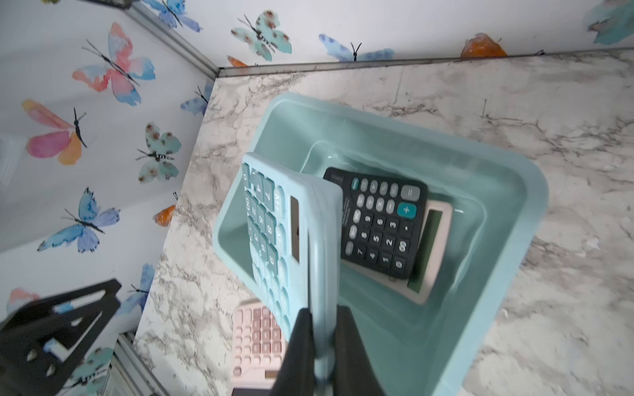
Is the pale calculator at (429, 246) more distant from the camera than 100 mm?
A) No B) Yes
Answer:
B
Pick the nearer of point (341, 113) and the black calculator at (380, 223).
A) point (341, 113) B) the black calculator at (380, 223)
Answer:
A
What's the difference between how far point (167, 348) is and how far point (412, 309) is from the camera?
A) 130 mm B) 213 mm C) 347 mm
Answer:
B
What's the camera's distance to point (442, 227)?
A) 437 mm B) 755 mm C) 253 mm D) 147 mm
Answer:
C
